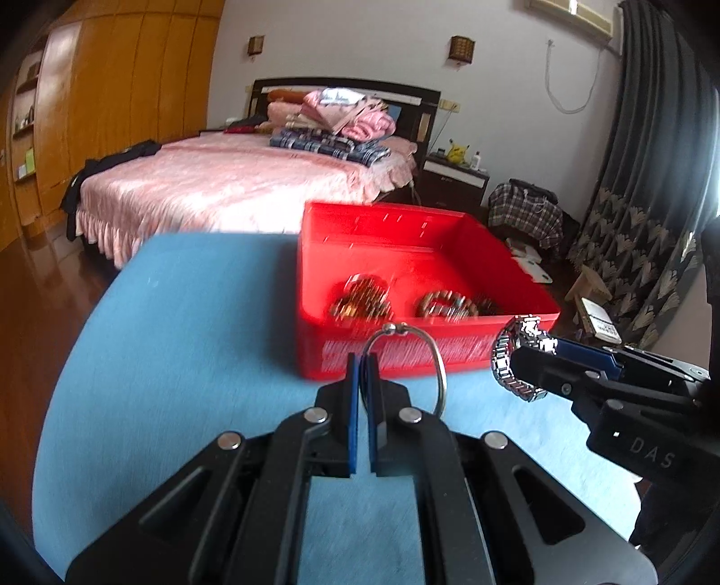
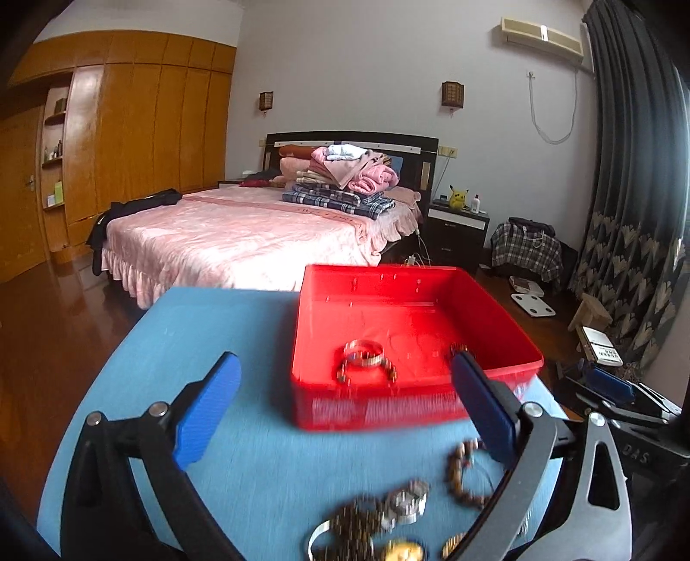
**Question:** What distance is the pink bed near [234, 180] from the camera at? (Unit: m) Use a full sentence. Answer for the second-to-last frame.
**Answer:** Looking through the camera, the pink bed near [234, 180] is about 0.738 metres away.

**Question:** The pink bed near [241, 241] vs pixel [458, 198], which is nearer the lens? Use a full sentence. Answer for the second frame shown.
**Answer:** Between pixel [458, 198] and the pink bed near [241, 241], the nearer to the camera turns out to be the pink bed near [241, 241].

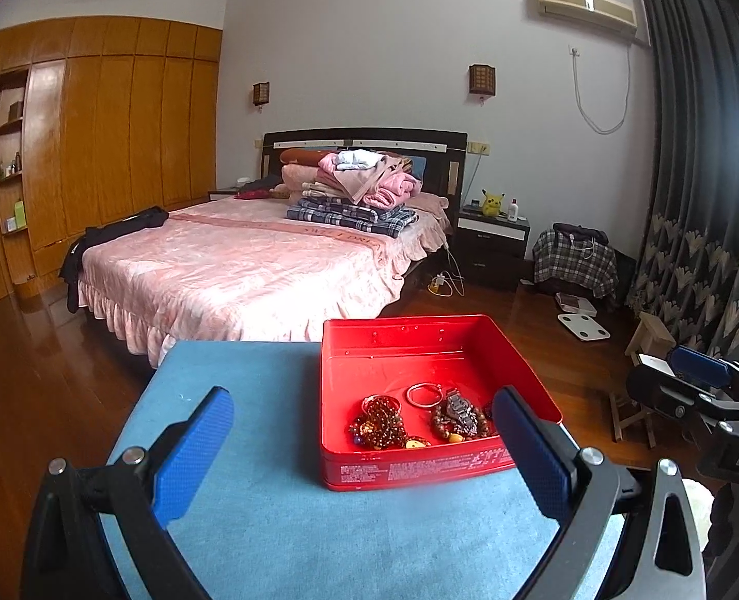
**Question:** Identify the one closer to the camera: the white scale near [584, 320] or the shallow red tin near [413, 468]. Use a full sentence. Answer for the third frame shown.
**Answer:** Comparing the white scale near [584, 320] and the shallow red tin near [413, 468], the smaller distance from the camera belongs to the shallow red tin.

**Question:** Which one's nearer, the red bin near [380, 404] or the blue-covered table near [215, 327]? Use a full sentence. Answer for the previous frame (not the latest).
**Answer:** Of the red bin near [380, 404] and the blue-covered table near [215, 327], the lower depth value goes to the red bin.

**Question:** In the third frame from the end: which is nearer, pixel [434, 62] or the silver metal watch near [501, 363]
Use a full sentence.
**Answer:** Of pixel [434, 62] and the silver metal watch near [501, 363], the one in front from the camera's view is the silver metal watch near [501, 363].

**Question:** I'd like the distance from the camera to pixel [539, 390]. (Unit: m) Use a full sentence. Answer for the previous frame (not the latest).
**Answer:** Pixel [539, 390] is at a depth of 0.250 metres.

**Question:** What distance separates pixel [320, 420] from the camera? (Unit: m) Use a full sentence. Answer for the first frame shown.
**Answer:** The range from the camera to pixel [320, 420] is 0.074 metres.

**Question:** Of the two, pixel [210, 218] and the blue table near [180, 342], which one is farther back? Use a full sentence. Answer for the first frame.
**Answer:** From the camera's viewpoint, the farther of pixel [210, 218] and the blue table near [180, 342] is pixel [210, 218].

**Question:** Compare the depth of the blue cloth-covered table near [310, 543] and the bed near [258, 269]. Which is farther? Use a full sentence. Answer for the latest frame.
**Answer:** Measured from the camera, the farther of the blue cloth-covered table near [310, 543] and the bed near [258, 269] is the bed.

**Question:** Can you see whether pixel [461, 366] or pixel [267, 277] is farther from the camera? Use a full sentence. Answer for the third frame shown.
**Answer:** When pixel [461, 366] and pixel [267, 277] are compared by camera distance, the farther is pixel [267, 277].

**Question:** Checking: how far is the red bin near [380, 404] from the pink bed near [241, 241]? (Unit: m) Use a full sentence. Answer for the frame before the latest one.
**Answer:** Measured in 3D, the distance from the red bin near [380, 404] to the pink bed near [241, 241] is 0.716 metres.

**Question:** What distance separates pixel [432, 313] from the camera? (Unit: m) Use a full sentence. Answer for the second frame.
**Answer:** The depth of pixel [432, 313] is 0.406 metres.

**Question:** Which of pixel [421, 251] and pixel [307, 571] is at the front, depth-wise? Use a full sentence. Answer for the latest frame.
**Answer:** Out of pixel [421, 251] and pixel [307, 571], closest to the camera is pixel [307, 571].

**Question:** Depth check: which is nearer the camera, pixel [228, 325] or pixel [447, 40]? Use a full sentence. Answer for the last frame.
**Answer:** Weighing pixel [228, 325] against pixel [447, 40] for camera distance, the nearer is pixel [228, 325].

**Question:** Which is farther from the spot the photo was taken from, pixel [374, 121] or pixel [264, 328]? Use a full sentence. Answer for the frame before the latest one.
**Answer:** Looking at pixel [374, 121] and pixel [264, 328], the one further back is pixel [374, 121].

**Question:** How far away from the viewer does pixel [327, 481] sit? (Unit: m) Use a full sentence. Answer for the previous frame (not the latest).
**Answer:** Along the camera's viewing axis, pixel [327, 481] is 0.165 metres out.

